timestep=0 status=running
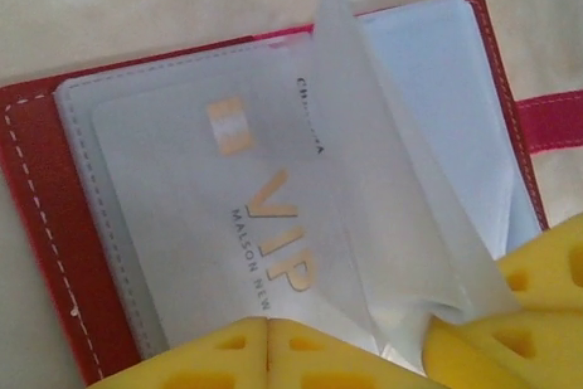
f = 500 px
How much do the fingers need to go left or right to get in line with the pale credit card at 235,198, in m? 0.007 m left
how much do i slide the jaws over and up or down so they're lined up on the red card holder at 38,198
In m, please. 0.040 m left, then 0.029 m up
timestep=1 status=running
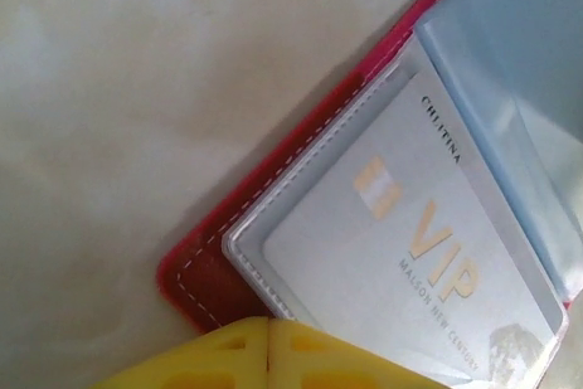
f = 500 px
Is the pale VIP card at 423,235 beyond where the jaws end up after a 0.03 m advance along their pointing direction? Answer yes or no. no
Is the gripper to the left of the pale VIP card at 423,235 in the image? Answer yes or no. yes
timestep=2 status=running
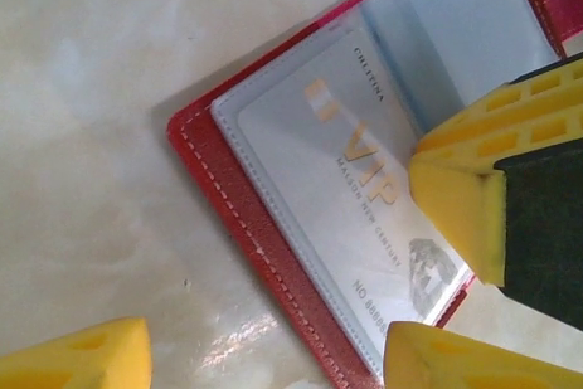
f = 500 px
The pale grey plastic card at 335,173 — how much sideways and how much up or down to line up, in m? 0.019 m right, then 0.009 m up
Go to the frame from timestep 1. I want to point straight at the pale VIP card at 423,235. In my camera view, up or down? up
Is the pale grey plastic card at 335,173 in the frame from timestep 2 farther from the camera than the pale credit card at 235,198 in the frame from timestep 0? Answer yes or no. yes
